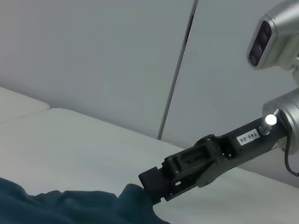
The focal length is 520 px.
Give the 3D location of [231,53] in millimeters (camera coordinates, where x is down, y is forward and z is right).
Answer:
(-90, 810, 125)

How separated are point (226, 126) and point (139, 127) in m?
0.141

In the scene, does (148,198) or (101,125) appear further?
(101,125)

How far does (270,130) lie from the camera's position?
532 millimetres

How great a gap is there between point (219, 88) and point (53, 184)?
34.8 cm

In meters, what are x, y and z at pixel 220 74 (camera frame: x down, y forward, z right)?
(-0.059, 0.820, 0.110)

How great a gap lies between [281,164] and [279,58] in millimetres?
280

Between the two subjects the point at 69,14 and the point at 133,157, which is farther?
the point at 69,14

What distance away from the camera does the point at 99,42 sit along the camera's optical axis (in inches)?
34.08

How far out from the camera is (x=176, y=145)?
850mm

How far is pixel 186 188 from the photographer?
0.537 metres

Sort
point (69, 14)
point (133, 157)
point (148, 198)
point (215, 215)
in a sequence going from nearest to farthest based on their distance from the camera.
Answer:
1. point (148, 198)
2. point (215, 215)
3. point (133, 157)
4. point (69, 14)

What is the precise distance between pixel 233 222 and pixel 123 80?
1.126 ft

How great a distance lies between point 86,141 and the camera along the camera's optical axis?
0.750 meters

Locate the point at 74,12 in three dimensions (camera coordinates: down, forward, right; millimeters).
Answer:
(-167, 870, -126)

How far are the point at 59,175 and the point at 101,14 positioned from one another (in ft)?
1.138

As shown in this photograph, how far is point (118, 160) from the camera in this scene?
0.701 m

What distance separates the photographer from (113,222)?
480mm

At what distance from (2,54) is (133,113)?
26.4 cm

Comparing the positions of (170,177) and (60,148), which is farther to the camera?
(60,148)

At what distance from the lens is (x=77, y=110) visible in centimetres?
89.3

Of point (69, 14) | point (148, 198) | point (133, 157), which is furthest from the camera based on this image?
point (69, 14)

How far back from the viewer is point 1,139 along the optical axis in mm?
664
